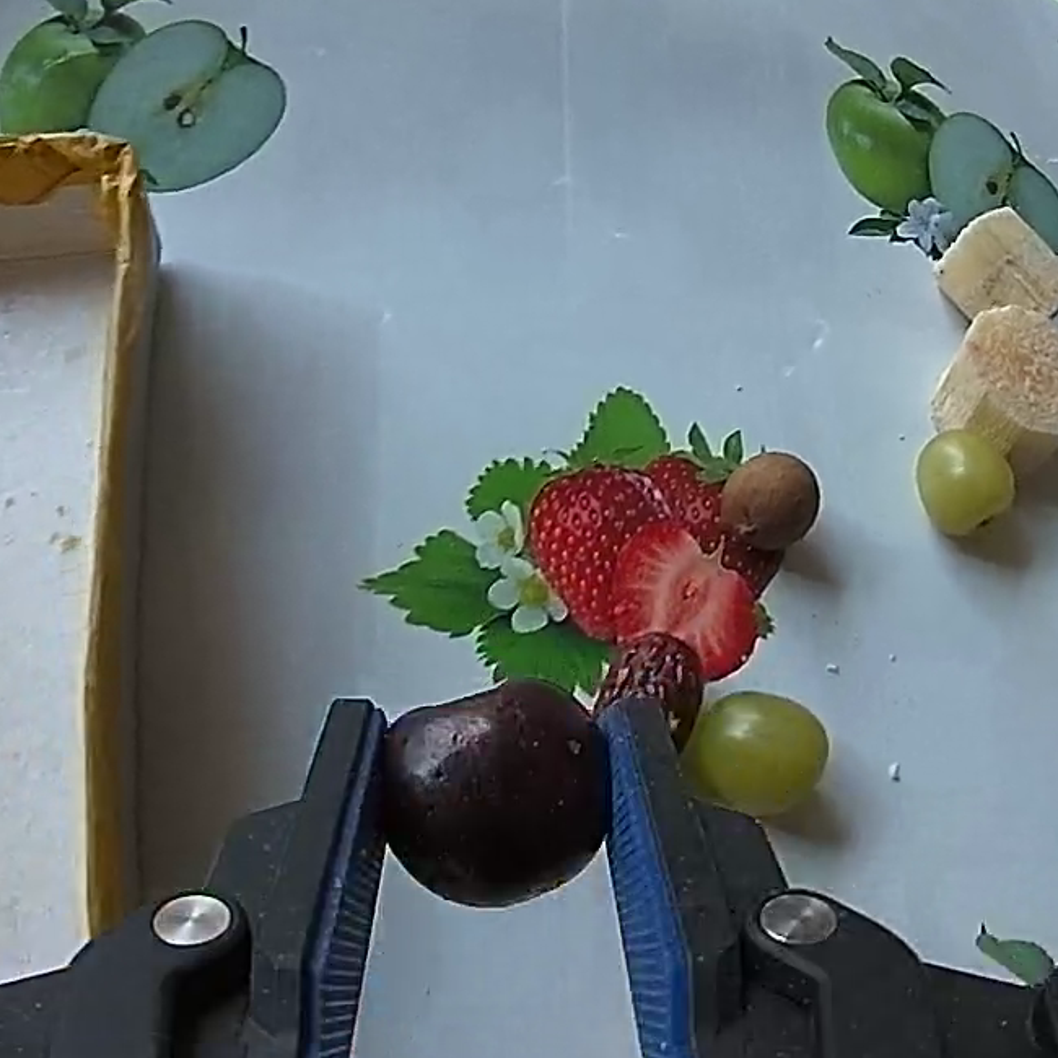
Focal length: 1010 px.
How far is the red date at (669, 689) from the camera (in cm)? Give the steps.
Actual span ≈ 2.0 cm
Edge pixels: (609, 663), (702, 704)
Span in the image = sqrt((702 - 609)^2 + (704 - 663)^2) = 102 px
Depth = focal length * actual span / span in the image = 1010 * 2.0 / 102 = 19.8 cm
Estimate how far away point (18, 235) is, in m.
0.233
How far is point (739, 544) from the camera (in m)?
0.227
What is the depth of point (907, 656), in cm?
21.6
